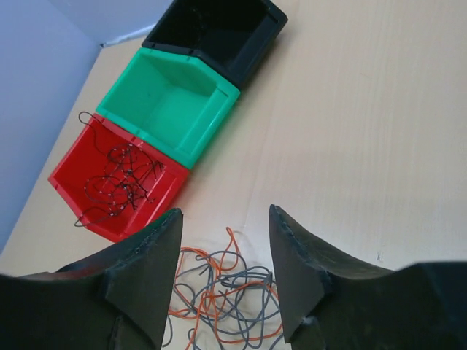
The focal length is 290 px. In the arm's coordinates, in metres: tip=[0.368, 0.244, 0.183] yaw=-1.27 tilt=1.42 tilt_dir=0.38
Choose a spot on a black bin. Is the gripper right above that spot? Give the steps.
Black bin: pixel (229, 33)
Spot straight below the gripper: (310, 271)
Offset right in the image: about -0.071 m
Offset up in the image: about 0.377 m
Image right, in the arm's axes = (cos(yaw), sin(yaw)) = (cos(-1.27), sin(-1.27)) = (0.296, -0.955)
Image up, in the arm's axes = (-sin(yaw), cos(yaw)) = (0.955, 0.296)
Move = offset right * image right + offset up * image up = -0.071 * (0.296, -0.955) + 0.377 * (0.955, 0.296) = (0.339, 0.179) m
Goal = tip + move = (0.368, 0.244) + (0.339, 0.179) = (0.707, 0.423) m
Distance to move = sqrt(0.339^2 + 0.179^2) = 0.383 m
Lined up (within 0.02 m)? 0.383 >= 0.02, so no
